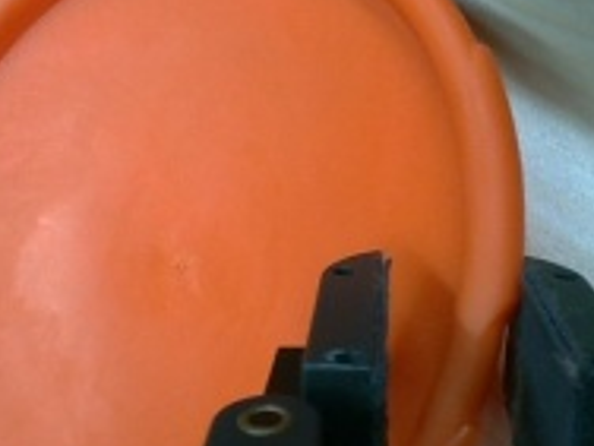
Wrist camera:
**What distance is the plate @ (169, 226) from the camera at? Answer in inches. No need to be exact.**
Around 5 inches.

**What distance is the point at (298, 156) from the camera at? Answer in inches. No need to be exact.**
Around 5 inches.

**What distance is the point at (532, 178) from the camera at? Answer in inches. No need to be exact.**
Around 5 inches.

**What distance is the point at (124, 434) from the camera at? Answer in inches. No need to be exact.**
Around 5 inches.

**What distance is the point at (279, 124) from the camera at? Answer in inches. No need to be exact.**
Around 5 inches.

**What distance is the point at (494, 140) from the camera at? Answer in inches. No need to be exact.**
Around 4 inches.

